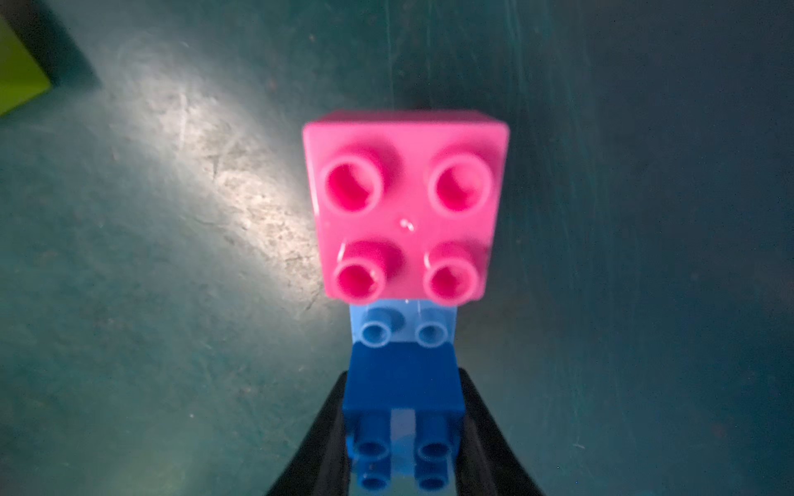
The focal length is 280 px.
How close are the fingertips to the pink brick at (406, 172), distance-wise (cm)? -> I'd put it at 7.5 cm.
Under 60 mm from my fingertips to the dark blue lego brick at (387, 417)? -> yes
